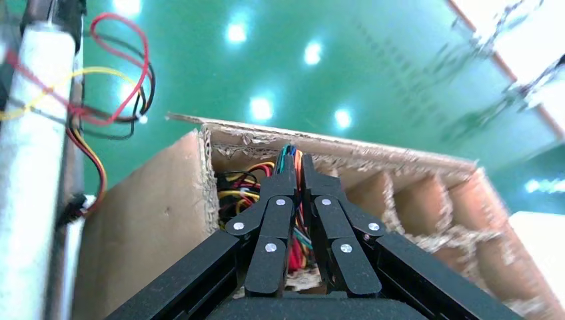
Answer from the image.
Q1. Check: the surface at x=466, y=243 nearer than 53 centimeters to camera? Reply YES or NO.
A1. YES.

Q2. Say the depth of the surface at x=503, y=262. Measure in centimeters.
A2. 35.2 centimeters.

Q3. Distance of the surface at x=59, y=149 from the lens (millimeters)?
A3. 181 millimeters.

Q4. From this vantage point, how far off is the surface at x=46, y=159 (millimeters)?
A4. 169 millimeters.

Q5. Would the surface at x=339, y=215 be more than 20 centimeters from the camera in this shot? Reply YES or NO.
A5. NO.

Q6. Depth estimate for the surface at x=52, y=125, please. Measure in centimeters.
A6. 18.1 centimeters.

